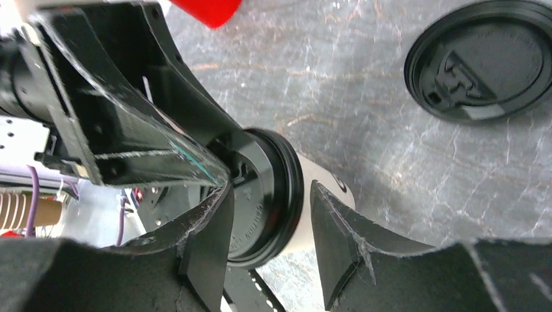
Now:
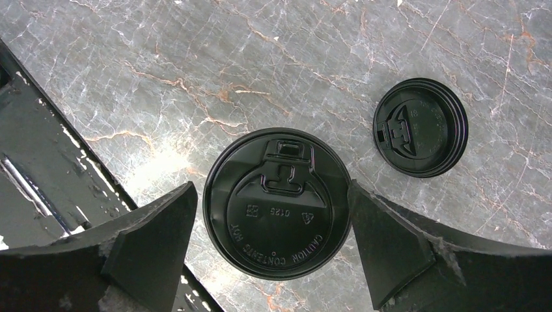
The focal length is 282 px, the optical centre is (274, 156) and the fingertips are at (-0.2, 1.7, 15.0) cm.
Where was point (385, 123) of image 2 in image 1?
[434, 82]
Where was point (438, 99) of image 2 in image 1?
[507, 20]
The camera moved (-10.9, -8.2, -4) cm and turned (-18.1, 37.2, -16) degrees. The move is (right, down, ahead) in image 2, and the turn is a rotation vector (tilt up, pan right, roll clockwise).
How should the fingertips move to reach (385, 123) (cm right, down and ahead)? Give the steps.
Same point in image 1: (434, 82)
Lens distortion: small
Corrected for the turn = (434, 82) rotated by (18.1, -37.2, 16) degrees = (269, 16)
Shift in x = 269 - 385 = -116 px
Pixels from centre = 269 - 274 = -5 px
Depth = (focal length * move right - pixels from centre * move ahead) / shift = (282 * (-10.9) - (-5) * (-4)) / (-116) = (-3073.8 - 20) / (-116) = -3093.8 / (-116) = 26.7 cm
Right of the camera = (x - centre x) * depth / focal length = (385 - 274) * 26.7 / 282 = 10.5 cm
Down from the camera = (y - centre y) * depth / focal length = (123 - 156) * 26.7 / 282 = -3.1 cm
From the fingertips = (right, down, depth) - fingertips = (10.5, -3.1, 26.7) - (-0.2, 1.7, 15.0) = (10.7, -4.8, 11.7) cm
If I closed now, would that point be between the fingertips? no
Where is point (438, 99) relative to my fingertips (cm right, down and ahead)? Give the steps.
Same point in image 1: (507, 20)
Lens distortion: small
Corrected for the turn = (507, 20) rotated by (18.1, -37.2, 16) degrees = (335, -8)
Shift in y = -8 - 99 = -107 px
Pixels from centre = -8 - 156 = -164 px
Depth = (focal length * move down - pixels from centre * move ahead) / shift = (282 * (-8.2) - (-164) * (-4)) / (-107) = (-2312.4 - 656) / (-107) = -2968.4 / (-107) = 27.7 cm
Right of the camera ≈ 16.2 cm
Down from the camera ≈ -5.7 cm
From the fingertips = (right, down, depth) - fingertips = (16.2, -5.7, 27.7) - (-0.2, 1.7, 15.0) = (16.4, -7.4, 12.7) cm
If I closed now, would that point be between the fingertips? no
